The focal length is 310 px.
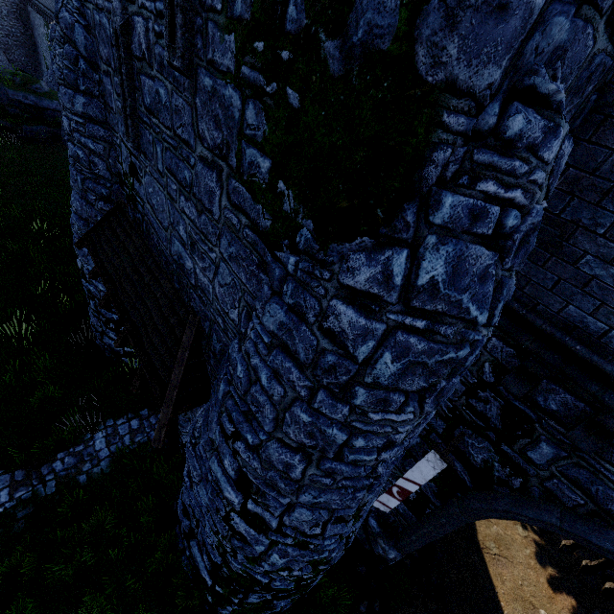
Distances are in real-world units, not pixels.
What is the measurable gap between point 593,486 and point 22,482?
12.3 meters

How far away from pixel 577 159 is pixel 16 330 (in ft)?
51.7

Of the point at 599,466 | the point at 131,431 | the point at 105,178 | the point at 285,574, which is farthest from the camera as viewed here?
the point at 131,431

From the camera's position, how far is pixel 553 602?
9.38 m

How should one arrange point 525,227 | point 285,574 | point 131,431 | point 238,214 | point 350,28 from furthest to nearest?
point 131,431 → point 285,574 → point 238,214 → point 525,227 → point 350,28

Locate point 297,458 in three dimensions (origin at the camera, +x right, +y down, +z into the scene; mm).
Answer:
(-111, 1836, 3730)

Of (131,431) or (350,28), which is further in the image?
(131,431)

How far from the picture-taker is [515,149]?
6.88 feet

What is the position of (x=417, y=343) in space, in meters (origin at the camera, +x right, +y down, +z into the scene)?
(0.89, 0.30, 2.46)

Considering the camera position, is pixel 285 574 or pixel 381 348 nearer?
pixel 381 348

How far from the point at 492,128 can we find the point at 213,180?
3.05 m

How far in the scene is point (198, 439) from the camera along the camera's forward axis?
18.6 ft

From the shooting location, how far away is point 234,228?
12.4ft

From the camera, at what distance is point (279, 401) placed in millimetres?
3553

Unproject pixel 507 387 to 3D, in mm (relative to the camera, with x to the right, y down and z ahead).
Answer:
(3117, 1243, 4762)

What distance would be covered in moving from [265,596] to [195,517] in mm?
2238

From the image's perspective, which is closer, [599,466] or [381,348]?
[381,348]

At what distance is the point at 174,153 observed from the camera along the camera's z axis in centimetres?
459

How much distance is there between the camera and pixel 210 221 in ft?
13.9

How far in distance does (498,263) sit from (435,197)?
2.48ft

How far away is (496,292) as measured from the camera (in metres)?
2.43

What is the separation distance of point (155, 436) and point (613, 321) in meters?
6.40

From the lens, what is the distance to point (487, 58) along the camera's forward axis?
1.72 meters
